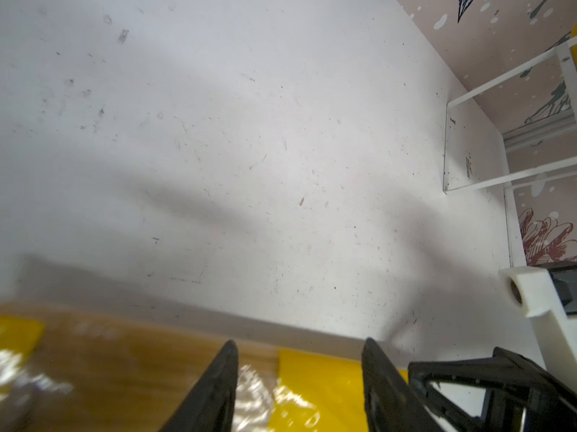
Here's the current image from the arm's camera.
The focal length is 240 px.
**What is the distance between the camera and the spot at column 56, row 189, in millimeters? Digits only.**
123

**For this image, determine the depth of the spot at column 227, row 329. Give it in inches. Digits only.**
6.1

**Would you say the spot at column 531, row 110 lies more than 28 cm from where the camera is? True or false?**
True.

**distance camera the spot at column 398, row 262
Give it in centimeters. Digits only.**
27.0

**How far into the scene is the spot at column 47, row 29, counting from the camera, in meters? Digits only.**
0.133

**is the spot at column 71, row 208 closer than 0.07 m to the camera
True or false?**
False.

